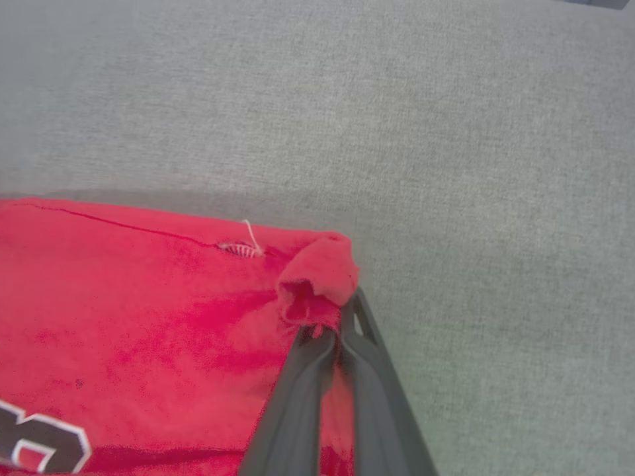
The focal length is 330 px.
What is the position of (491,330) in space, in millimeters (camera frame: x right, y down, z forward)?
(93, 50, 168)

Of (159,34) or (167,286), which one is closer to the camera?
(167,286)

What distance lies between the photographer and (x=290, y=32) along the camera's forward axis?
0.228 meters

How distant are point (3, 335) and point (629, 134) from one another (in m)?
0.391

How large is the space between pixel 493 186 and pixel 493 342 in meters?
0.089

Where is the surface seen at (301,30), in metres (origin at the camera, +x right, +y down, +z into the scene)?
(-0.011, -0.147, 0.228)

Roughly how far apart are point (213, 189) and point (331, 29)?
14.0cm

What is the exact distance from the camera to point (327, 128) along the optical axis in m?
0.206

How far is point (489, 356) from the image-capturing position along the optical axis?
165 millimetres

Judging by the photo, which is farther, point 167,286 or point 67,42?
point 67,42

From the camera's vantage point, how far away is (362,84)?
0.691 ft

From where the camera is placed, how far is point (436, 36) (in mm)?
214

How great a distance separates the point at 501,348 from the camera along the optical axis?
16.5cm

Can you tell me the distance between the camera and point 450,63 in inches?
8.16

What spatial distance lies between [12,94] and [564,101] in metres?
0.403

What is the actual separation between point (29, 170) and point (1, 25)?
0.173m

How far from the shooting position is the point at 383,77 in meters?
0.210

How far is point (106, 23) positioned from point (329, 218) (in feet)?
0.813

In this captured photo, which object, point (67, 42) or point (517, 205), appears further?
point (67, 42)

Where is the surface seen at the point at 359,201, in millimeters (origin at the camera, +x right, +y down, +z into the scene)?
(25, -21, 193)

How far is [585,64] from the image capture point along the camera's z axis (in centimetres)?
19.9
